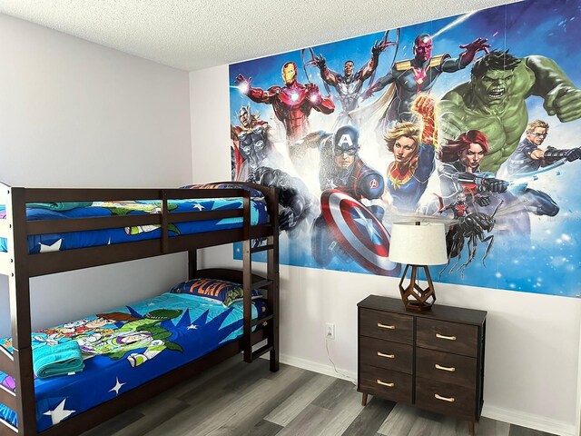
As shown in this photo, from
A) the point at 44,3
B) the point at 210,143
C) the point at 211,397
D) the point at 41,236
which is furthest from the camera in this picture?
the point at 210,143

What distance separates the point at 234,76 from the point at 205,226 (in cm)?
159

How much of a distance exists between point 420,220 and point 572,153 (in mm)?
936

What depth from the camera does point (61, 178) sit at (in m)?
2.86

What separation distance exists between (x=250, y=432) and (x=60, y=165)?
86.3 inches

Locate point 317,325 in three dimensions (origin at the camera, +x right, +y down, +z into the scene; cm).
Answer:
(22, 87, 330)

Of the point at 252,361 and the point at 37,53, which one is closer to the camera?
the point at 37,53

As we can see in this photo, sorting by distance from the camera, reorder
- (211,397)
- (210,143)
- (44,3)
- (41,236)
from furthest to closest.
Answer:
(210,143) → (211,397) → (44,3) → (41,236)

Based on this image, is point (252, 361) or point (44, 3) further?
point (252, 361)

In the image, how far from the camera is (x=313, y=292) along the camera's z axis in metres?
3.29

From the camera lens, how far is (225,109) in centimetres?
363

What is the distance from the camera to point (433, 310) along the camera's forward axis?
2584 mm

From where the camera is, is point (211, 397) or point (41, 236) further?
point (211, 397)

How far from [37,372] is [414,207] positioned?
236 cm

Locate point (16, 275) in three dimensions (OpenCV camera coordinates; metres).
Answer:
(-1.13, 0.24, 1.68)

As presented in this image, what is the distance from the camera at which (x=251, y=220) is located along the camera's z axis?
117 inches

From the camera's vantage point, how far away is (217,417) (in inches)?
104

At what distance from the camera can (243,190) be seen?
2906 mm

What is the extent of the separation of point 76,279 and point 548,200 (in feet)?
10.4

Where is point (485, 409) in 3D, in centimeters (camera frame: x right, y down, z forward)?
(126, 123, 263)

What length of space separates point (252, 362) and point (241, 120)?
82.3 inches

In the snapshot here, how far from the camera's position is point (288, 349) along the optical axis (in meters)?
3.46

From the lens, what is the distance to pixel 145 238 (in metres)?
2.23
